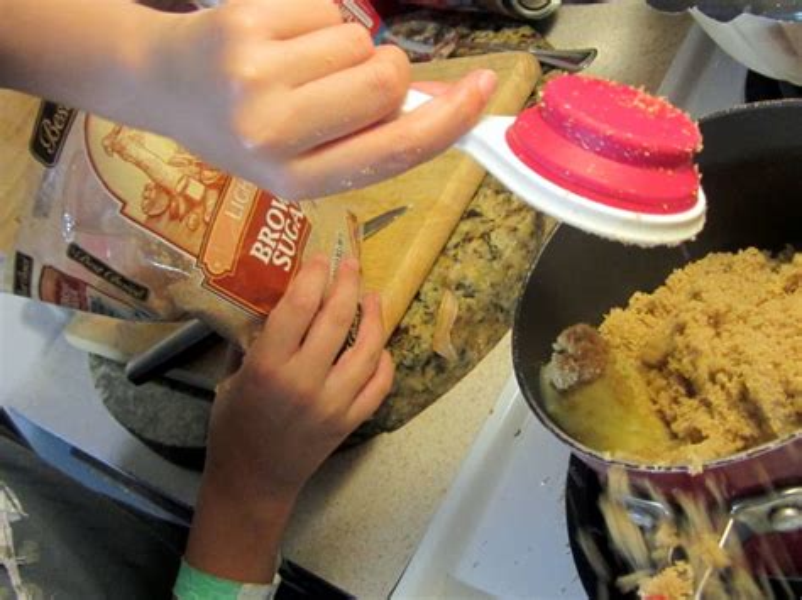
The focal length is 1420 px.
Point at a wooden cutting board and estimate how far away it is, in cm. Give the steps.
Pixel: (384, 249)
Opposite edges: (120, 360), (537, 76)
Apparent size = √((537 - 120)² + (360 - 76)²) = 505 px
Physical size ≈ 27.0 cm
Depth = focal length × physical size / apparent size = 1420 × 27.0 / 505 = 75.9 cm
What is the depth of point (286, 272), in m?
0.71
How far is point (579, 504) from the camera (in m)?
0.66
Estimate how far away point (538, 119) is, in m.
0.53
